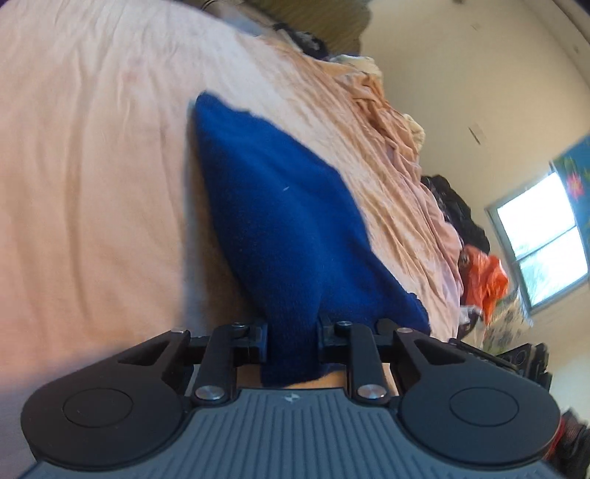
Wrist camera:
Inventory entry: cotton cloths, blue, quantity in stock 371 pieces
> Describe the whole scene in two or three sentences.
A dark two-fingered gripper at the bottom of the view has a blue cloth bunched between its jaws, with the rest of the cloth spread over a peach-coloured sheet. Beyond the sheet, the tilted view shows a pale wall and a bright window on the right. Some dark and orange items sit near the far edge of the sheet.
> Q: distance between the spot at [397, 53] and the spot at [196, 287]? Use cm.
~271.4 cm
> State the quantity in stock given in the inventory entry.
The entry lists 371 pieces in stock.
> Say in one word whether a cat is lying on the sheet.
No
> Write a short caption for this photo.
Gripper holding blue cloth over a bed
